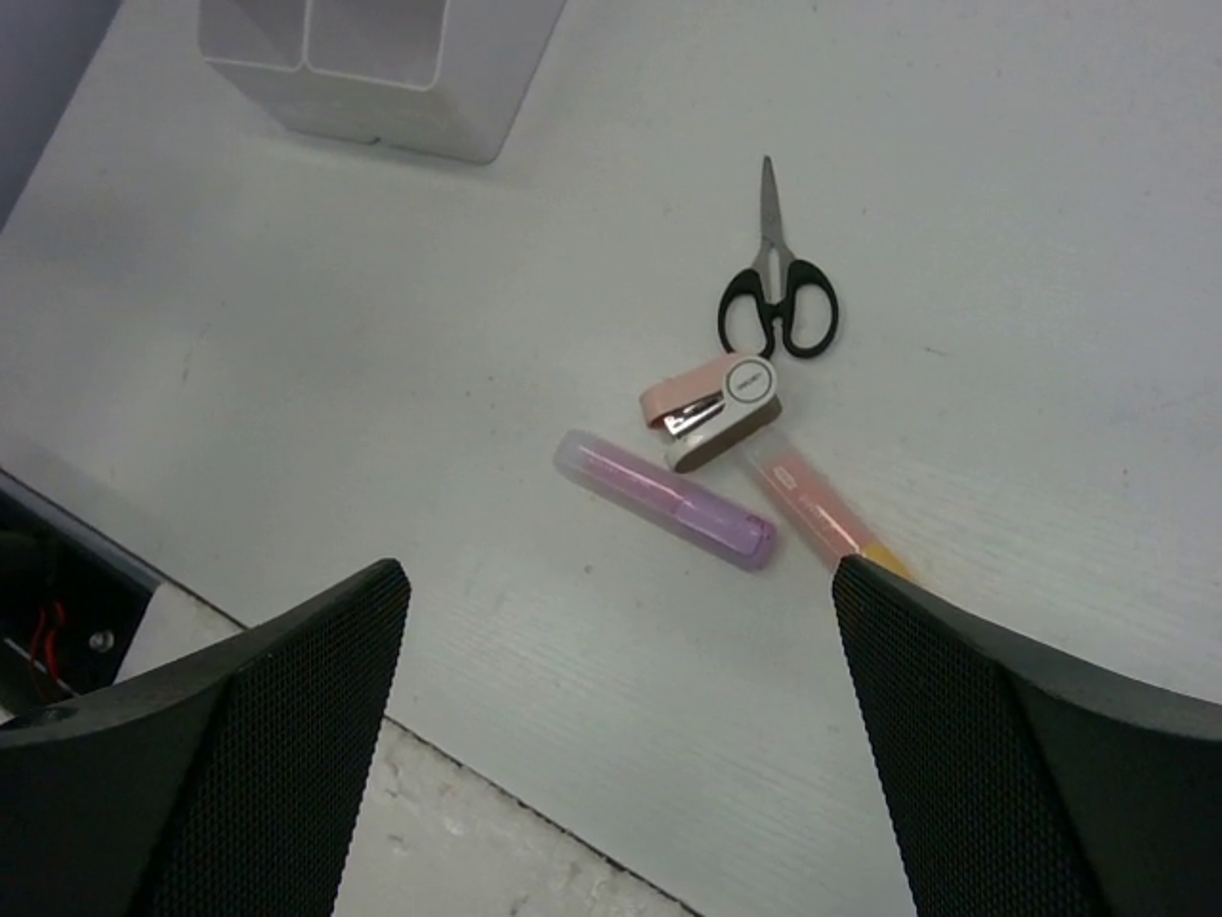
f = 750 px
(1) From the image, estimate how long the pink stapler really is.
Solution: 0.057 m
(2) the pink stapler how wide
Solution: 0.040 m
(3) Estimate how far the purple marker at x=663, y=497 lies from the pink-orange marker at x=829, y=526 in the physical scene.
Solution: 0.078 m
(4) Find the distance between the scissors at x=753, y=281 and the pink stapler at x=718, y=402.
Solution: 0.071 m
